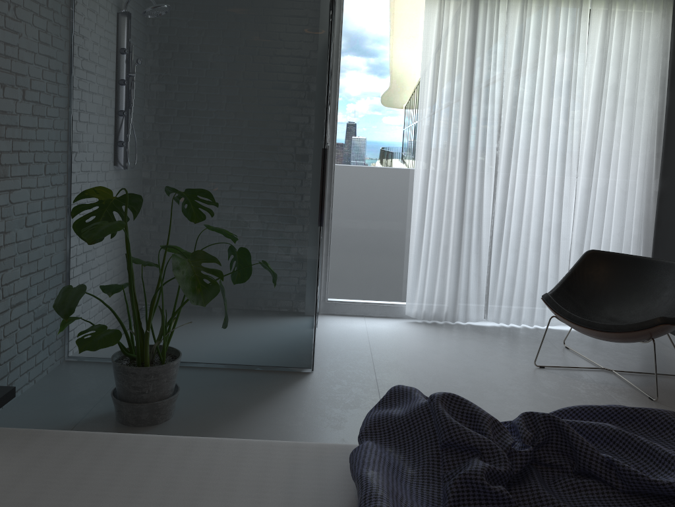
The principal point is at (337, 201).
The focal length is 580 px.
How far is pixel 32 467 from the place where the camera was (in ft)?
4.69

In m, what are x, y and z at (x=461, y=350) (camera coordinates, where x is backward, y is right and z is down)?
(-3.84, 0.82, 0.98)

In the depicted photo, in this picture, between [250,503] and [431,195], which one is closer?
[250,503]

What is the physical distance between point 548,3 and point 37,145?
3.52 m

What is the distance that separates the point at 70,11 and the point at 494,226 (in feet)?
10.4

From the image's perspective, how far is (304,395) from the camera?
2.99 meters

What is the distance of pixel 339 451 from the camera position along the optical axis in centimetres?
159

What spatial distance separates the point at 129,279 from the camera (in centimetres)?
251

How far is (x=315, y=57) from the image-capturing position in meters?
3.17

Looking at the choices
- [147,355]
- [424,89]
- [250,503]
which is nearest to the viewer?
[250,503]

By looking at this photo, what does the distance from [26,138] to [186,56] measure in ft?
3.00

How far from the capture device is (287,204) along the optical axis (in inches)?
127

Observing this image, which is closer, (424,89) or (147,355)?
(147,355)

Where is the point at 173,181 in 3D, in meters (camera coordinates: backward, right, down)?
(-3.22, -0.91, -0.11)

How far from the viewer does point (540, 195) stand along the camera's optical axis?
437cm

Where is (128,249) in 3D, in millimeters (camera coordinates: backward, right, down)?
(-2454, -879, 201)

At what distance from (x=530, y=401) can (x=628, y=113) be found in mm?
2411

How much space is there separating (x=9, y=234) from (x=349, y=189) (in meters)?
2.44

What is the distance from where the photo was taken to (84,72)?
3.16 m

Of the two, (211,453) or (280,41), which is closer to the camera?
(211,453)

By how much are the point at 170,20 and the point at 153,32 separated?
11cm

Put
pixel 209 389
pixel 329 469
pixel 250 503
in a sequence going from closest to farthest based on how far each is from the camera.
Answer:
pixel 250 503 → pixel 329 469 → pixel 209 389

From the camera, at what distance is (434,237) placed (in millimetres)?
4419
